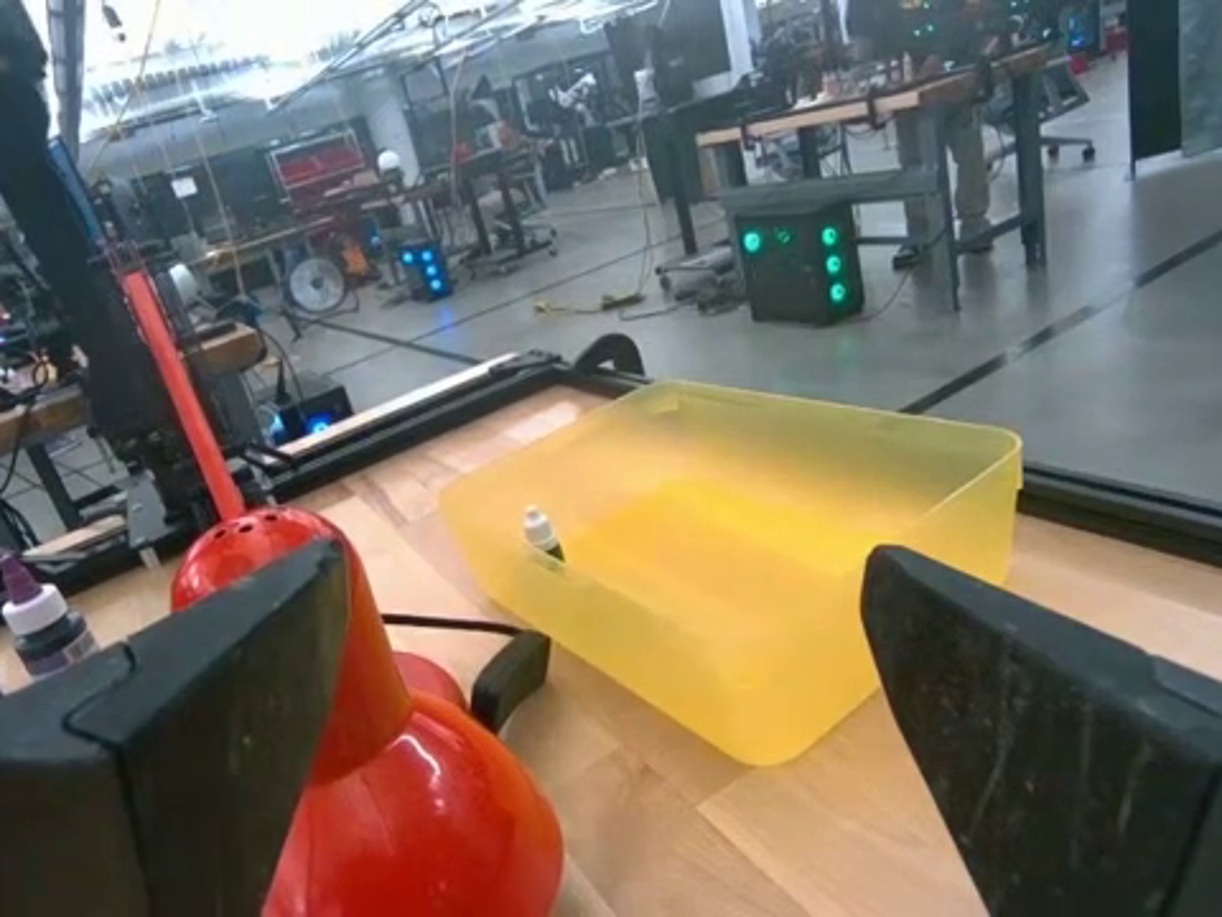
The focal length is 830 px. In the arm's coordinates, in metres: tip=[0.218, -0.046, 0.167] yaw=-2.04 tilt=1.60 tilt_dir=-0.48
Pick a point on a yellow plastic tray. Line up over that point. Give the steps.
Yellow plastic tray: at (724, 495)
Going straight down, the gripper lands: below the picture
Offset right in the picture ≈ 0.066 m
Offset up in the picture ≈ 0.391 m
Picture right, in the arm's axes = (cos(yaw), sin(yaw)) = (cos(-2.04), sin(-2.04)) = (-0.452, -0.892)
Picture up, in the arm's axes = (-sin(yaw), cos(yaw)) = (0.892, -0.452)
Move = offset right × picture right + offset up × picture up = 0.066 × (-0.452, -0.892) + 0.391 × (0.892, -0.452) = (0.319, -0.236) m
New position = tip + move = (0.218, -0.046) + (0.319, -0.236) = (0.537, -0.282) m
Distance to move = √(0.319² + (-0.236)²) = 0.397 m
Lined up before the move (within 0.02 m)? 0.397 ≥ 0.02, so no
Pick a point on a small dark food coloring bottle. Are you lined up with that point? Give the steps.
Small dark food coloring bottle: at (57, 640)
Going straight down, the gripper lands: below the picture
Offset right in the picture ≈ -0.299 m
Offset up in the picture ≈ 0.279 m
Picture right, in the arm's axes = (cos(yaw), sin(yaw)) = (cos(-2.04), sin(-2.04)) = (-0.452, -0.892)
Picture up, in the arm's axes = (-sin(yaw), cos(yaw)) = (0.892, -0.452)
Move = offset right × picture right + offset up × picture up = -0.299 × (-0.452, -0.892) + 0.279 × (0.892, -0.452) = (0.384, 0.141) m
New position = tip + move = (0.218, -0.046) + (0.384, 0.141) = (0.602, 0.095) m
Distance to move = √(0.384² + 0.141²) = 0.409 m
Lined up (within 0.02 m)? 0.409 ≥ 0.02, so no
